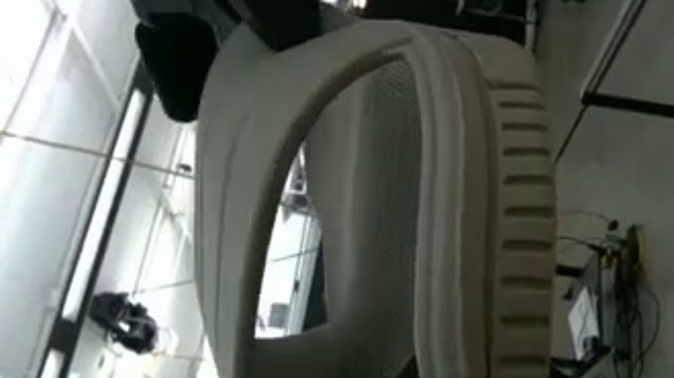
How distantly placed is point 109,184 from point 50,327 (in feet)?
2.178

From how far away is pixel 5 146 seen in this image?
130.56 inches

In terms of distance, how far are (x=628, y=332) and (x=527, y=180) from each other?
3214 millimetres

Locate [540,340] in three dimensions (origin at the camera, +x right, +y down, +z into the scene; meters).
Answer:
(0.026, 0.019, 0.080)

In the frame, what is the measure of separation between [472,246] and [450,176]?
11 mm

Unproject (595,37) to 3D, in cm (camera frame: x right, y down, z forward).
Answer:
(158.5, -92.6, 400.9)

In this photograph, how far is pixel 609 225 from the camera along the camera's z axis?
133.64 inches

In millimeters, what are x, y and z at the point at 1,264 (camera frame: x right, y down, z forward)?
(-1602, 372, 3337)

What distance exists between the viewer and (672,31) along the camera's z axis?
2959 millimetres

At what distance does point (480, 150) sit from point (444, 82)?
1.4 cm

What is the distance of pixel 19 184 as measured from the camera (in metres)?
3.423

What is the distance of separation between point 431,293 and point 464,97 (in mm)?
30

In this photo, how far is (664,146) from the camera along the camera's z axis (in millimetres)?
2861

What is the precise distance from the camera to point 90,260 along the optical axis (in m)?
2.829

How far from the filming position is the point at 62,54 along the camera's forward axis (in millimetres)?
3644

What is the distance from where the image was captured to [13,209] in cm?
338.8

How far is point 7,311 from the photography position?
337.2 cm
